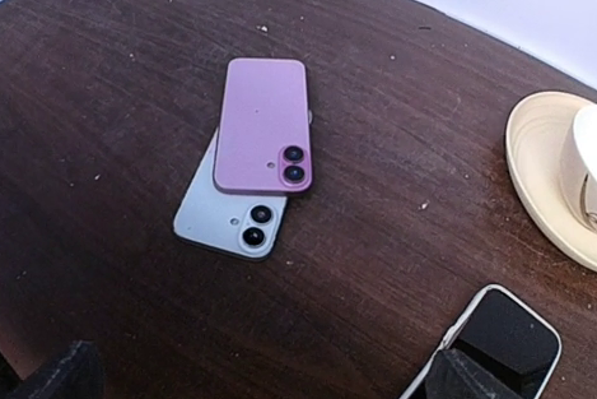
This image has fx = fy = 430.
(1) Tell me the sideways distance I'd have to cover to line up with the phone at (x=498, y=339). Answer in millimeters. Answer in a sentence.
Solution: To line the gripper up with the phone at (x=498, y=339), it needs to move 150 mm to the right.
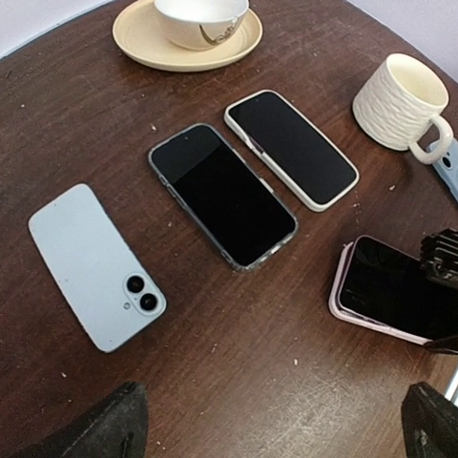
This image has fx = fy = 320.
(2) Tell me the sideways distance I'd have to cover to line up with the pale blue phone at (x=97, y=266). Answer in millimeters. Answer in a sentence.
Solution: To line the gripper up with the pale blue phone at (x=97, y=266), it needs to move 148 mm to the left.
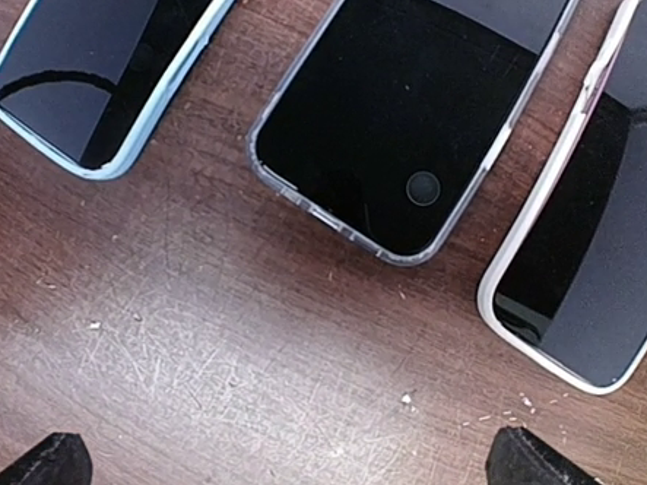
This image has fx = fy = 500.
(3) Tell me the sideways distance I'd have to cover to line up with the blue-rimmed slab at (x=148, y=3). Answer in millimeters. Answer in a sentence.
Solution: To line the gripper up with the blue-rimmed slab at (x=148, y=3), it needs to move 50 mm to the left.
